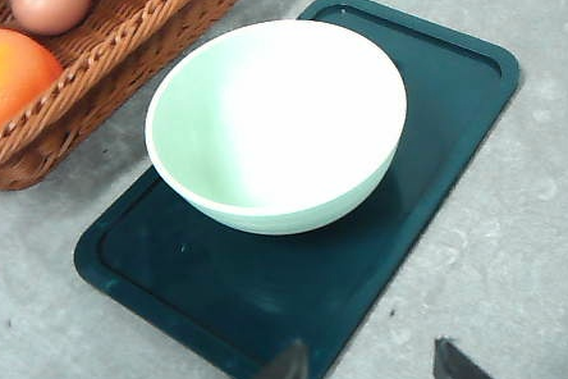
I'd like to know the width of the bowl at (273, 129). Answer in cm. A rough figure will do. Close to 13 centimetres.
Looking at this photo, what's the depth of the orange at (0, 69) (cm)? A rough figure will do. Its depth is about 32 centimetres.
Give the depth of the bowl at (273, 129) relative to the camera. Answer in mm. About 351 millimetres from the camera.
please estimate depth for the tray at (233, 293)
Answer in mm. About 310 millimetres from the camera.
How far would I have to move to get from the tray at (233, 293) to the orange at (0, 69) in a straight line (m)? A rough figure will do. Roughly 0.18 metres in a straight line.
